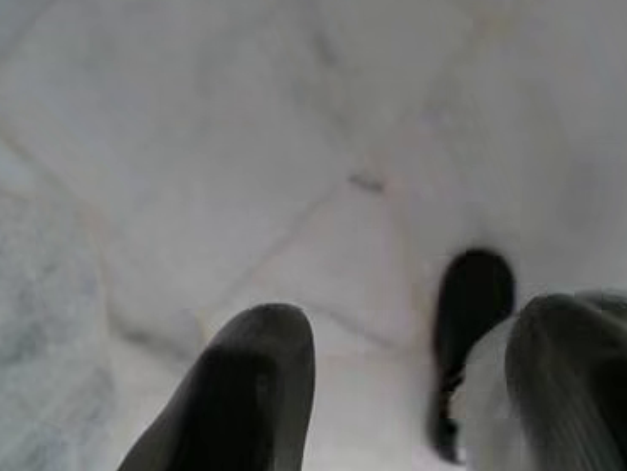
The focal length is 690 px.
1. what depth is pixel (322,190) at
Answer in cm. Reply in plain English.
Relative to the camera, pixel (322,190) sits at a depth of 64.5cm.
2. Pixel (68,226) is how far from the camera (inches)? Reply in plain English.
Pixel (68,226) is at a depth of 26.5in.
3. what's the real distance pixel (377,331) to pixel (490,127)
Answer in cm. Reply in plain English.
Taking depth into account, pixel (377,331) and pixel (490,127) are 21.4cm apart.
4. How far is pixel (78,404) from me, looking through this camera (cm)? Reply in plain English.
In this image, the depth of pixel (78,404) is roughly 67.4cm.
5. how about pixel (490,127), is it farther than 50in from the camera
no
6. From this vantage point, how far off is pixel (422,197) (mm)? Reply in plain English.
The depth of pixel (422,197) is 636mm.
